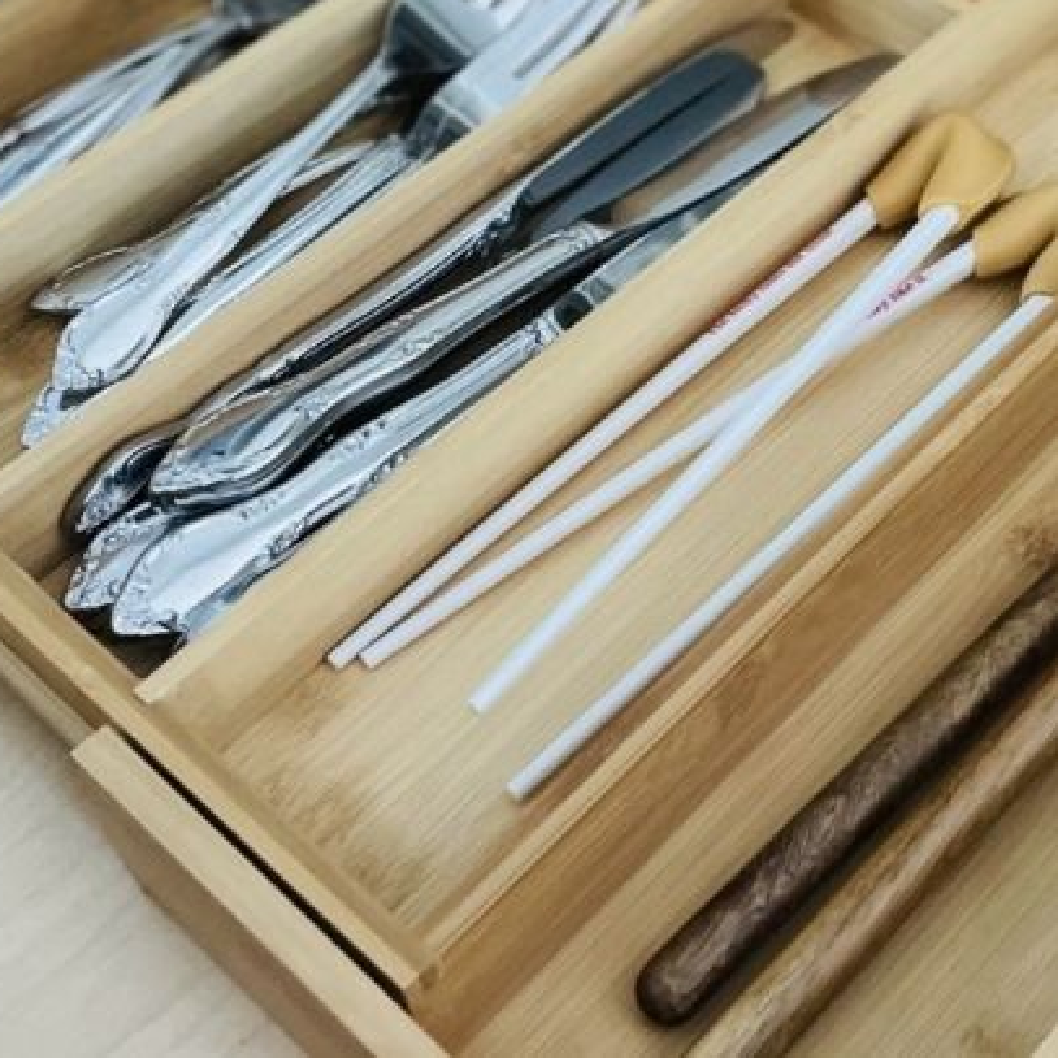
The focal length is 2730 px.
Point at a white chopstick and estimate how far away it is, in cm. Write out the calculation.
Position in the image: (671, 378)
Endpoints: (331, 664), (942, 141)
Span in the image = sqrt((942 - 331)^2 + (664 - 141)^2) = 804 px
Physical span ≈ 17.4 cm
Depth = focal length * physical span / span in the image = 2730 * 17.4 / 804 = 59.1 cm
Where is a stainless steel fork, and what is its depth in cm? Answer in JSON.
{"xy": [409, 53], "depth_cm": 63.9}
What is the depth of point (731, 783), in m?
0.53
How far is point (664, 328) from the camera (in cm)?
58.5
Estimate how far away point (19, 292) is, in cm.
59.7
